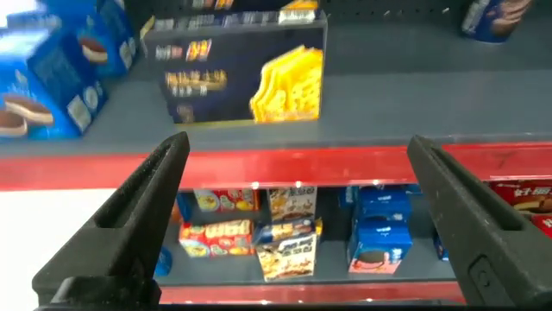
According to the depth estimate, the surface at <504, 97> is 322 mm from the camera.
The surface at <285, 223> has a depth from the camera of 510 mm.
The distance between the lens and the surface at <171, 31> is 240 mm.
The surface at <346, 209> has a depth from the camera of 679 mm.
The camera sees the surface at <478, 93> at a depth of 327 mm.
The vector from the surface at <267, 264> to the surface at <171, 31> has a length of 424 mm.
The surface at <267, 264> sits 524 mm from the camera.
